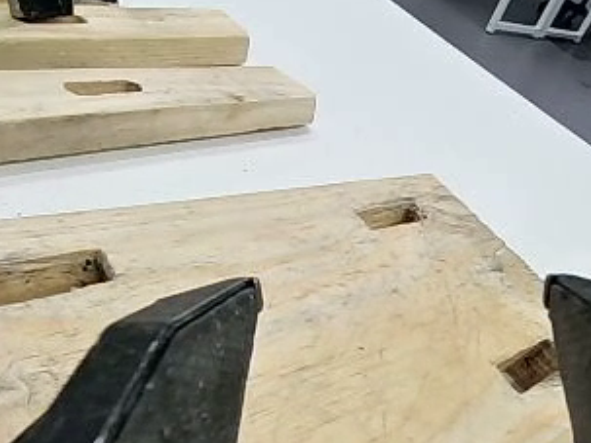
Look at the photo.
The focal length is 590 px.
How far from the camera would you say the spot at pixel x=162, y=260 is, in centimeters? 19.5
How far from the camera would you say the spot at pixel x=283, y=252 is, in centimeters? 20.9
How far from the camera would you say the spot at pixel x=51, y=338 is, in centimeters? 16.0
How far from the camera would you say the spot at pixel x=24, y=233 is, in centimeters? 19.3
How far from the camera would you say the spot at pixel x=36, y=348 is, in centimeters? 15.7
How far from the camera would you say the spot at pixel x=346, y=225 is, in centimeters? 23.3
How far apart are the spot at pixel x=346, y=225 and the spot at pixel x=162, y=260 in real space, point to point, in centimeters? 7.2
